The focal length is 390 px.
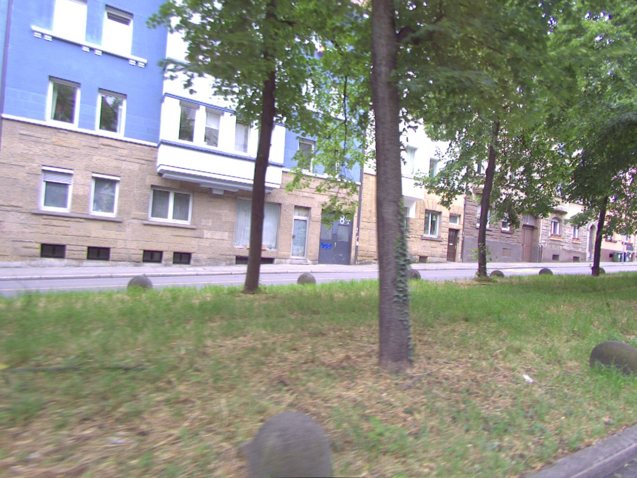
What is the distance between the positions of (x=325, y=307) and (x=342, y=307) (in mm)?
458

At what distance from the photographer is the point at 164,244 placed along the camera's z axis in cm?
1692

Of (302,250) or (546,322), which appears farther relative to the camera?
(302,250)

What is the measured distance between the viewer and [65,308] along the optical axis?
5084 mm

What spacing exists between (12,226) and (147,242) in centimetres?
452

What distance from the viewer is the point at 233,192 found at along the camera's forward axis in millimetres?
18391

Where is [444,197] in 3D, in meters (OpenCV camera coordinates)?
(3.57, -1.12, 11.05)

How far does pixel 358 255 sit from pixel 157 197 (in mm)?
10813

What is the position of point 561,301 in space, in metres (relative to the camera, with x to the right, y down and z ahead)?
(4.90, 1.21, 7.81)

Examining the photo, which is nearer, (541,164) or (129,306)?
(129,306)

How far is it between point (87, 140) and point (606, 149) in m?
17.3

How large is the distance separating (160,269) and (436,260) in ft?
53.9

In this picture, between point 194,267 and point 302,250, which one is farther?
point 302,250

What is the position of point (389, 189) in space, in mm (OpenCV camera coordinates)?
(713, -473, 3902)

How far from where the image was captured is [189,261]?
1756cm

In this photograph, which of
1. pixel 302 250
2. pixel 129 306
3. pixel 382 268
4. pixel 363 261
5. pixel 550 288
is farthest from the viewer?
pixel 363 261

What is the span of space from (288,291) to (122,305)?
3.09 meters

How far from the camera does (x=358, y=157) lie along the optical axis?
875 cm

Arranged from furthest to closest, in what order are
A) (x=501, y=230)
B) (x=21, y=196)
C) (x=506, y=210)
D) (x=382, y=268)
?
(x=501, y=230), (x=21, y=196), (x=506, y=210), (x=382, y=268)

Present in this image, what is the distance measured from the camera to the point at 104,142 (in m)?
15.7

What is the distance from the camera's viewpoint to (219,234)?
18072mm

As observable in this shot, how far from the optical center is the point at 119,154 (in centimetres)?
1598

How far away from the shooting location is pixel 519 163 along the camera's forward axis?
11.8m
